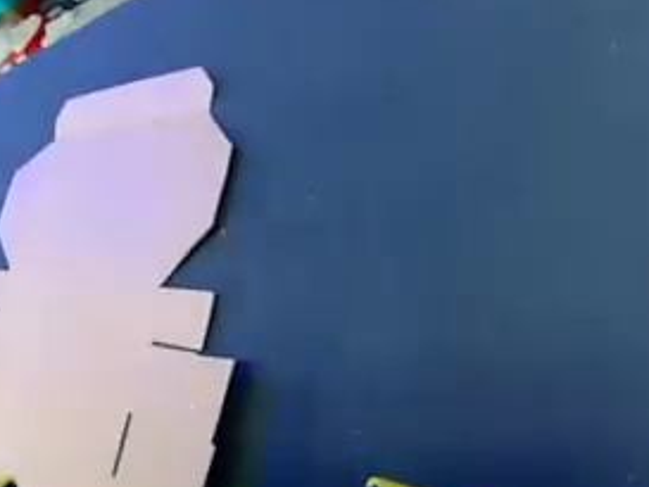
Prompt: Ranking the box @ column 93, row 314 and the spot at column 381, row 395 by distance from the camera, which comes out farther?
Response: The box @ column 93, row 314

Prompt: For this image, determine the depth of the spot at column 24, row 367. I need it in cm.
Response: About 33.7 centimetres

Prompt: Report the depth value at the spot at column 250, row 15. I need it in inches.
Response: About 15.9 inches

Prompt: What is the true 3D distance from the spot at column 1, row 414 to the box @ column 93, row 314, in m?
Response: About 0.130 metres

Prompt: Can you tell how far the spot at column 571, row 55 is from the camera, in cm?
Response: About 28.2 centimetres

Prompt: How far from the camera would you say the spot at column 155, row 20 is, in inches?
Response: About 18.2 inches

